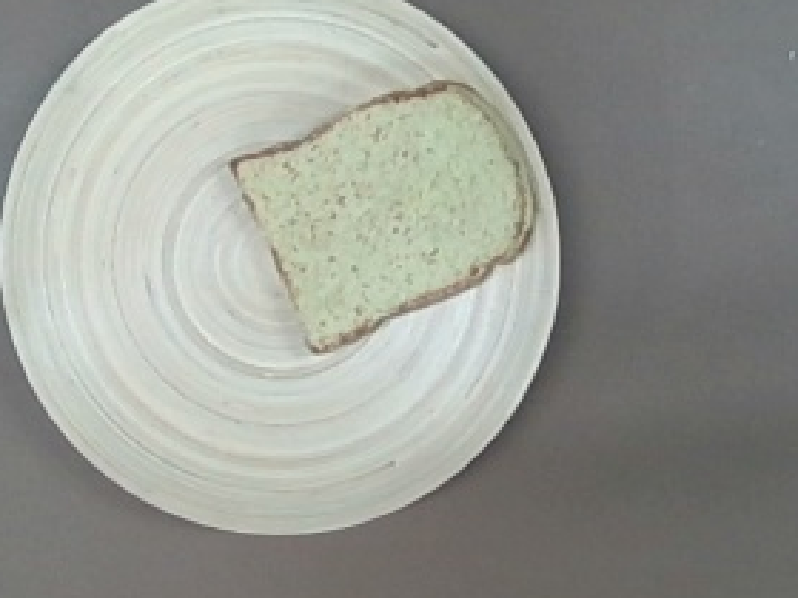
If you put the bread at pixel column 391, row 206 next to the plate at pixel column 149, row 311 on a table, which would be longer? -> the plate
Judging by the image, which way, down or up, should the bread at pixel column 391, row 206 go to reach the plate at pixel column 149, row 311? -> down
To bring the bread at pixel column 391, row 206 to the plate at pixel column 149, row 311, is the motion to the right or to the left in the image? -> left
